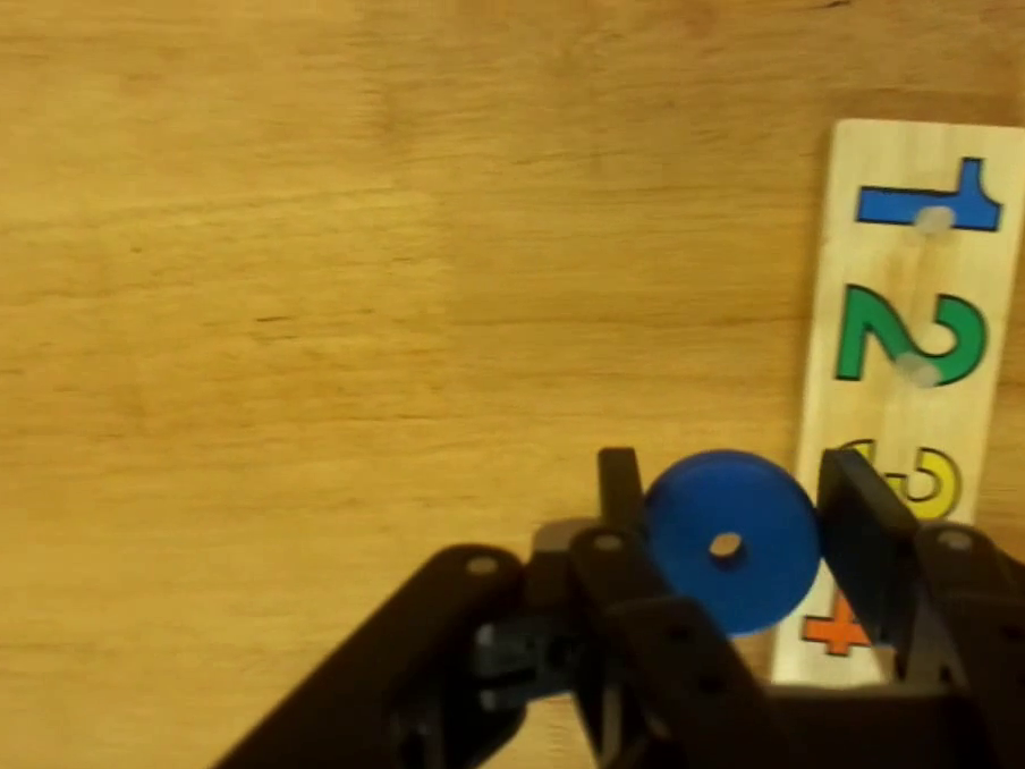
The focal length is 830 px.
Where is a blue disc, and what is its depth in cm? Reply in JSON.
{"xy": [722, 497], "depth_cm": 16.6}
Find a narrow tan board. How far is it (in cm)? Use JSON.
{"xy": [930, 177], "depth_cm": 23.6}
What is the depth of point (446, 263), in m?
0.26
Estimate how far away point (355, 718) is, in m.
0.09
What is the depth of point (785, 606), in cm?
16.6
